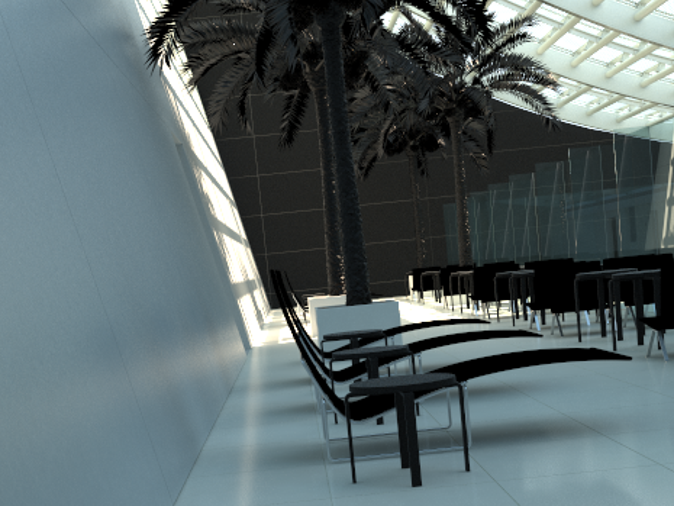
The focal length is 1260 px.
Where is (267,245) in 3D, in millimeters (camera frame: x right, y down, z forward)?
(-2210, -191, 40377)

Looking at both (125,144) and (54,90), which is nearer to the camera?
(54,90)

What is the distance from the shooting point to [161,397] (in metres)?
7.31

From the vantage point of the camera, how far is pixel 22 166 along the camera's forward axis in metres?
5.47

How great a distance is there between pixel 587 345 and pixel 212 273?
4948mm

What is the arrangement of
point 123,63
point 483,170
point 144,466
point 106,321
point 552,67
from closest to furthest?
point 144,466 < point 106,321 < point 123,63 < point 552,67 < point 483,170

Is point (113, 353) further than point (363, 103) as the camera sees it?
No

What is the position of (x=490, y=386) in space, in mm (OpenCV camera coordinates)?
(1299, 1129, 10659)

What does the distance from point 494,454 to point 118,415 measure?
2355 mm

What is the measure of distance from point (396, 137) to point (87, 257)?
101 feet

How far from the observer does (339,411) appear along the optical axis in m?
7.25

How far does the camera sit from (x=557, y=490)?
19.0 feet

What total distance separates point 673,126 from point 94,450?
13.6 meters

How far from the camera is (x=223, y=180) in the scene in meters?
35.7

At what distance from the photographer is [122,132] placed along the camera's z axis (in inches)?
415

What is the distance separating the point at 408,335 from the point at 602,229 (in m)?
4.16

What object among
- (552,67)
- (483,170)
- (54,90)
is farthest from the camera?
(483,170)

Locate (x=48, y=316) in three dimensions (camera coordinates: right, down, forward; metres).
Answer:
(-1.12, 0.25, 4.88)

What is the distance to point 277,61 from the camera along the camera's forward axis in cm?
2036

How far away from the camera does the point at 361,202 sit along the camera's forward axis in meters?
40.5

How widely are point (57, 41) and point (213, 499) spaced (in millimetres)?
3368

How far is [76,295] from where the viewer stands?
567 cm

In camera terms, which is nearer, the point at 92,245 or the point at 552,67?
the point at 92,245
